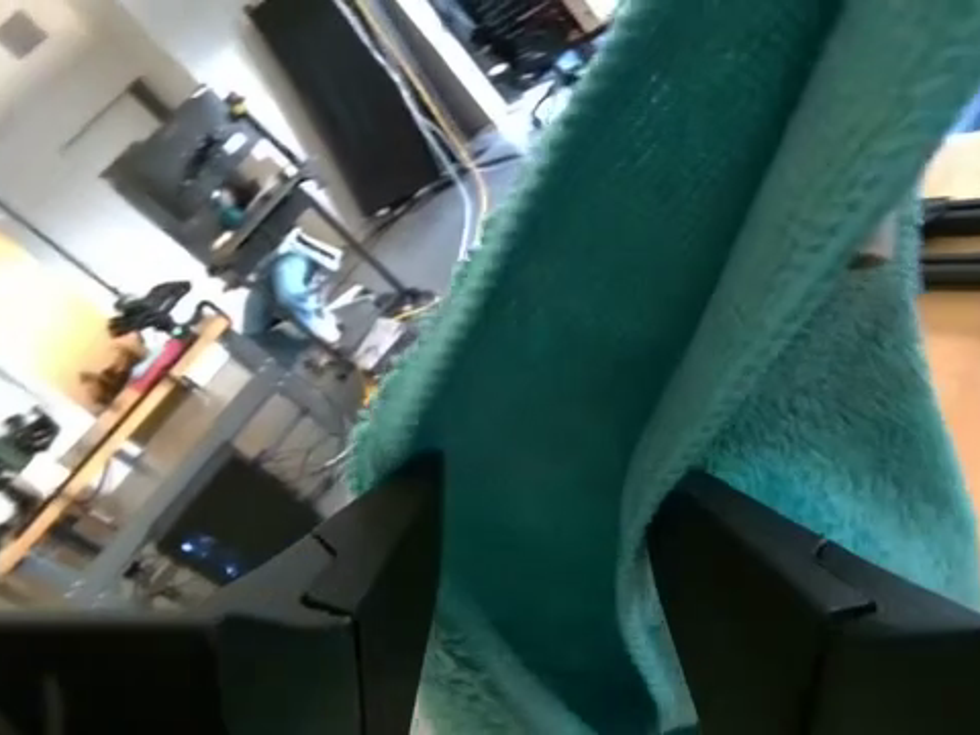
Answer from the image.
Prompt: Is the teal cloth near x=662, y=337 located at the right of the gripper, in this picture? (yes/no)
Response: yes

